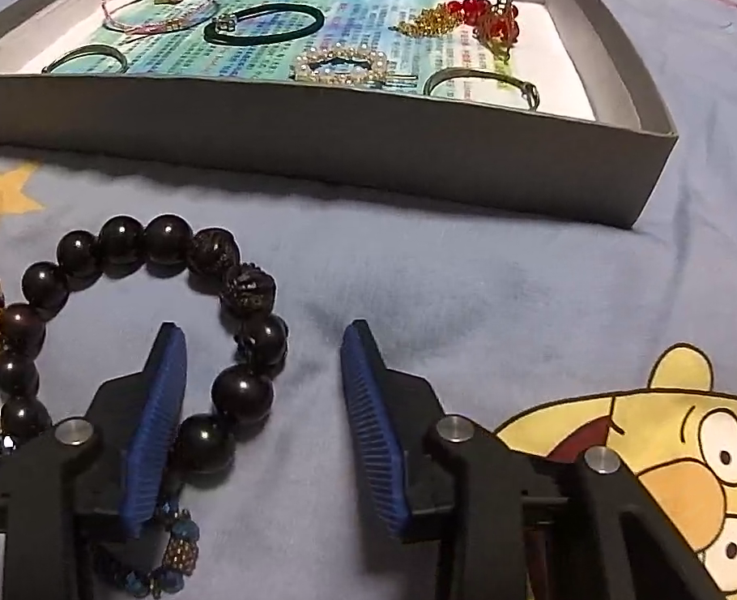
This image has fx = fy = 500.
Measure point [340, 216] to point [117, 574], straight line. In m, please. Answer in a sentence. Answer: My estimate is 0.113 metres.
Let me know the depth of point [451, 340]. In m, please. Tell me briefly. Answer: Approximately 0.122 metres.
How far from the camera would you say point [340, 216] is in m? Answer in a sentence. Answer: It's roughly 0.140 metres from the lens.
